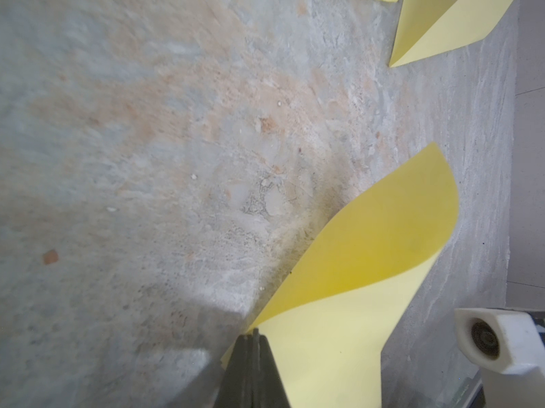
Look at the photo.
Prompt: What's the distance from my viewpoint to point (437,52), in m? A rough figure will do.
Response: 0.19 metres.

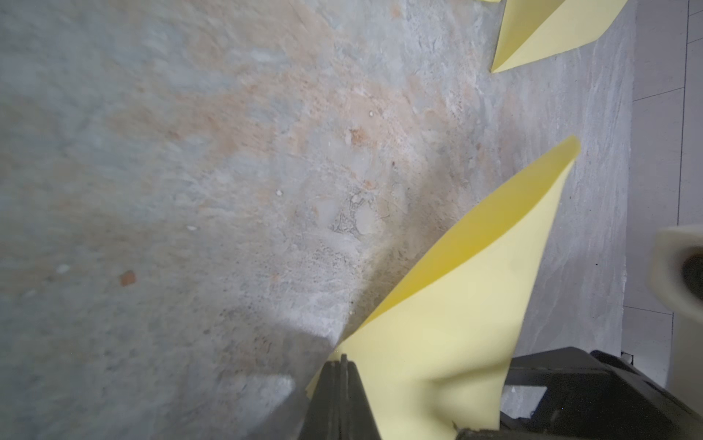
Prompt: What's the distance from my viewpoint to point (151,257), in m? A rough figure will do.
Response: 0.07 metres.

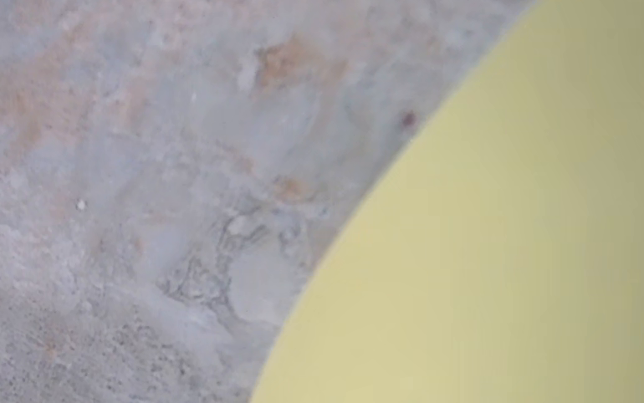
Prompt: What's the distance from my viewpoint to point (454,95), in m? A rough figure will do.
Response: 0.09 metres.

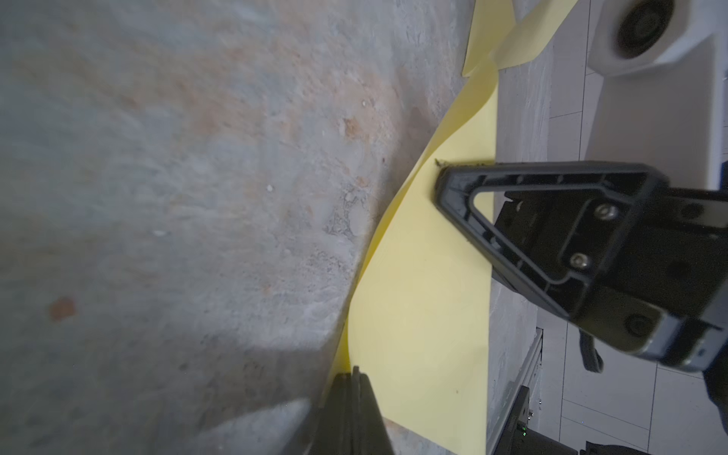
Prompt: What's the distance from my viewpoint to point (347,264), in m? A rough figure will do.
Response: 0.09 metres.

